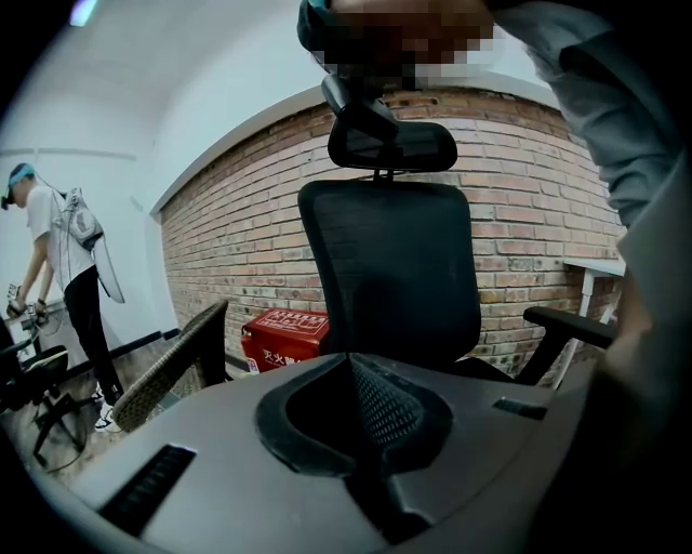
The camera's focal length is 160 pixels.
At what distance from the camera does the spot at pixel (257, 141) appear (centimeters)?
Close to 65.6 cm.

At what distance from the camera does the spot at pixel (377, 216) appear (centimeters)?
Close to 42.3 cm.

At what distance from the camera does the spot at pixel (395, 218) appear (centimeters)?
Close to 42.7 cm.

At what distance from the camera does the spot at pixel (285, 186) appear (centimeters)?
Close to 65.9 cm.

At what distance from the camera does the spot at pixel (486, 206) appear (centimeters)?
Close to 44.6 cm.

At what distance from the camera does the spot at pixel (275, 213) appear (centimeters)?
Close to 69.9 cm.

